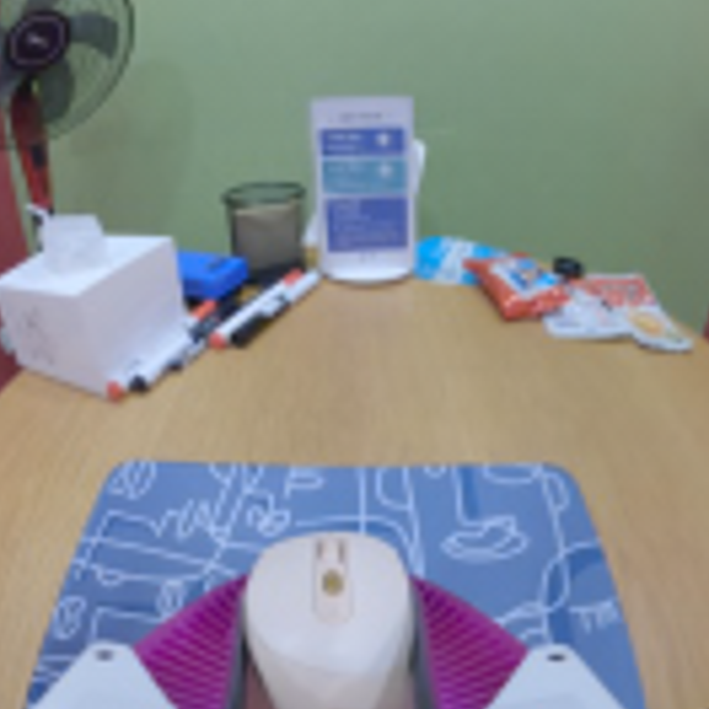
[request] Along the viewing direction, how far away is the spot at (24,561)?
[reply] I'd estimate 0.206 m.
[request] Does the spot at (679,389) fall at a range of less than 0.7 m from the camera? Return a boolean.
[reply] true
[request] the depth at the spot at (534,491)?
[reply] Roughly 0.265 m.
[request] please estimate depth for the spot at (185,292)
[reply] Roughly 0.446 m.
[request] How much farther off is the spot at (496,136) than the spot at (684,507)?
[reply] By about 0.871 m.
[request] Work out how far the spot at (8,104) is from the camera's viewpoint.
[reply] Estimated at 0.648 m.
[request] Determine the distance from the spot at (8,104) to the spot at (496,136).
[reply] About 1.172 m, straight-line.
